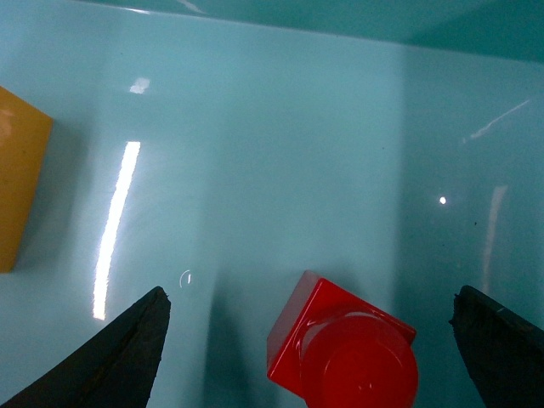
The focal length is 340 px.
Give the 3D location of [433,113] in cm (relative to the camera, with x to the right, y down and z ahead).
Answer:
(6.6, -4.2, 14.4)

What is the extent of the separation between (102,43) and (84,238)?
0.268 ft

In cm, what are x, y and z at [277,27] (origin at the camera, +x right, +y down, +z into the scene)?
(0.0, -7.9, 14.4)

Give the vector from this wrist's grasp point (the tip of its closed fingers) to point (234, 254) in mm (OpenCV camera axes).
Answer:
(-26, -6, 33)

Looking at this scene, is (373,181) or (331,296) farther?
(373,181)

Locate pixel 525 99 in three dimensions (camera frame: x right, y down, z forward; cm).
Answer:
(10.7, -4.9, 14.6)

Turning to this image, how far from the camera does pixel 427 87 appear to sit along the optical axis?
0.145m

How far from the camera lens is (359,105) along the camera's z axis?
14.3cm

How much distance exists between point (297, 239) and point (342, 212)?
21 mm

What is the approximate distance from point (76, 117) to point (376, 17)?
0.127 metres

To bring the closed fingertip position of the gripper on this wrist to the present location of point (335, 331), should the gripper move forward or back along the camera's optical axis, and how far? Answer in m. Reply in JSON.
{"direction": "back", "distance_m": 0.024}

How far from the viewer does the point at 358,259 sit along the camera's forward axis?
13.6 cm

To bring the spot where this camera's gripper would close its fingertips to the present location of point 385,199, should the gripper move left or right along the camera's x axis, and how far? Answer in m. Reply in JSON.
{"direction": "right", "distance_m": 0.035}

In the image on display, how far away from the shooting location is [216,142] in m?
0.139

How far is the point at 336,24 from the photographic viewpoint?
0.455 ft

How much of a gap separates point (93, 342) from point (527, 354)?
0.095 metres

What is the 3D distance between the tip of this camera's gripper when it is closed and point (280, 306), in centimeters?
3.4

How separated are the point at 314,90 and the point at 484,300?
0.099 meters

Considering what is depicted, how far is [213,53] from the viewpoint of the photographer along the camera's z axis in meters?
0.143

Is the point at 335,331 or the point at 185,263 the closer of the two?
the point at 335,331

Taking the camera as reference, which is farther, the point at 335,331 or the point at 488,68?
the point at 488,68

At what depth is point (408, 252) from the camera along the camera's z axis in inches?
5.40

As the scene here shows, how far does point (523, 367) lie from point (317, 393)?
0.151 feet

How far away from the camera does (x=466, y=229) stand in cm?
14.0

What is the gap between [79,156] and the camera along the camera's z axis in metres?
0.137
